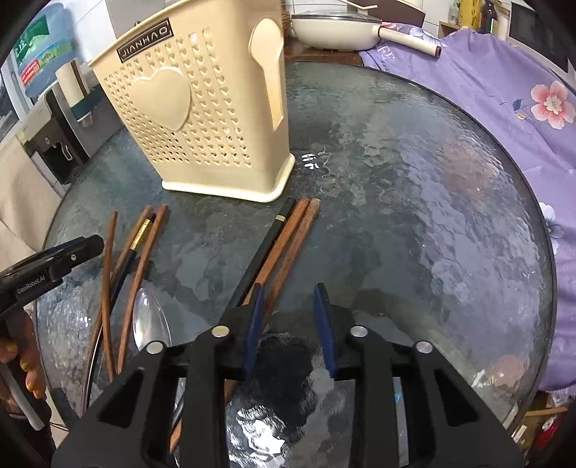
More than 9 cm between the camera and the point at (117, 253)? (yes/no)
Yes
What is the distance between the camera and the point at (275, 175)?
16.9 cm
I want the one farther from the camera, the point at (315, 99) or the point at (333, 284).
The point at (315, 99)
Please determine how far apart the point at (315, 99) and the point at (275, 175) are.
19.6 cm
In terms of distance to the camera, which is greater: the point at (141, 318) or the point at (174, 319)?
The point at (174, 319)
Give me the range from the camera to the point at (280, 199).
17.9 cm
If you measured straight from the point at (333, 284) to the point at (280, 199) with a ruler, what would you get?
8.1 cm
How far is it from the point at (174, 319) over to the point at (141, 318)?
2.6 cm
